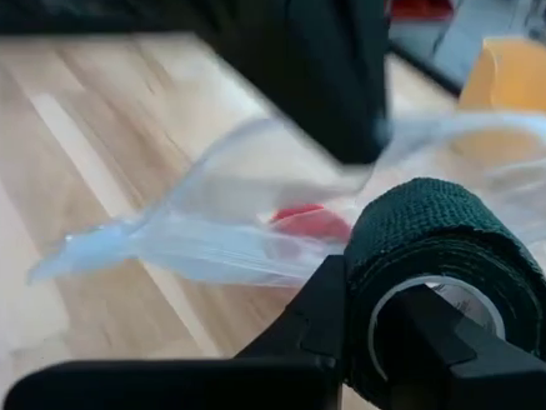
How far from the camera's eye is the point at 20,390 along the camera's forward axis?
0.038 metres

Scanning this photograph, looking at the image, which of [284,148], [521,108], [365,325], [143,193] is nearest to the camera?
[365,325]

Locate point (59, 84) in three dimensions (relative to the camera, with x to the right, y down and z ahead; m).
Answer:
(-0.179, -0.102, 0.367)

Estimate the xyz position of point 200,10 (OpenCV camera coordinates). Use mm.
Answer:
(-14, -37, 80)

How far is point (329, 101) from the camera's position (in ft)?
0.260

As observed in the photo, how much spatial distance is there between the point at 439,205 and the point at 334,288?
1.27 inches

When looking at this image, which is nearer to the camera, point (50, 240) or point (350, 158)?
point (350, 158)

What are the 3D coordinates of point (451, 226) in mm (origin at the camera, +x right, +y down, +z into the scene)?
(38, 5, 82)

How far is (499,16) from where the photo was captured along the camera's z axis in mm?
4553

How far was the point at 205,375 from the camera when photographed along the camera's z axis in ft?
0.116

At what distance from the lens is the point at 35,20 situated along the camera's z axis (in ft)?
1.322

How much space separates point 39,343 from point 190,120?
0.223 meters

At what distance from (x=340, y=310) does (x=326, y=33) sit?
5.0 centimetres

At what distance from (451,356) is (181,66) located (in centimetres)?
43.6

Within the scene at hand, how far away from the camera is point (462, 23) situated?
13.592ft

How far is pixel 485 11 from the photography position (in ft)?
14.911

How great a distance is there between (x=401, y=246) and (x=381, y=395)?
34 mm

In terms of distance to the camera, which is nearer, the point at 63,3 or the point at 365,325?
the point at 365,325

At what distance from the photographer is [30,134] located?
316 millimetres

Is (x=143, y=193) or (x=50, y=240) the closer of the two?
(x=50, y=240)

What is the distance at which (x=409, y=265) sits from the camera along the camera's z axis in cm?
8.2

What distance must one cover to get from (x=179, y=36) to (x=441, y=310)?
48.8 cm

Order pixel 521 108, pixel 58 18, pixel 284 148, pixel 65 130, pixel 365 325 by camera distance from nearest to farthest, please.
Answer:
pixel 365 325
pixel 65 130
pixel 284 148
pixel 58 18
pixel 521 108
